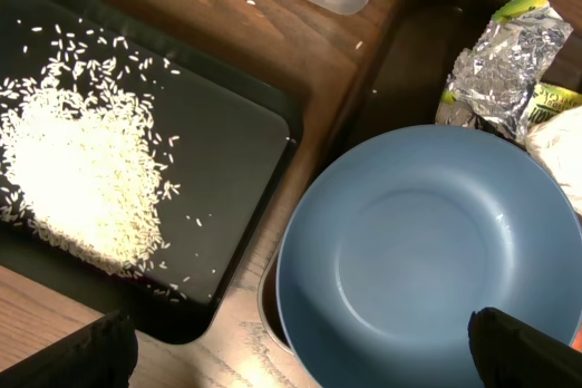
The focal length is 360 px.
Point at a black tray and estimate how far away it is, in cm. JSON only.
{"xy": [234, 118], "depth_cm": 27.3}
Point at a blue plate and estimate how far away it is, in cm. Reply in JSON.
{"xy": [435, 234], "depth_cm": 27.7}
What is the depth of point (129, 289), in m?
0.280
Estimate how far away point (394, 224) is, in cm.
27.6
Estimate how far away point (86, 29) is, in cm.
26.7
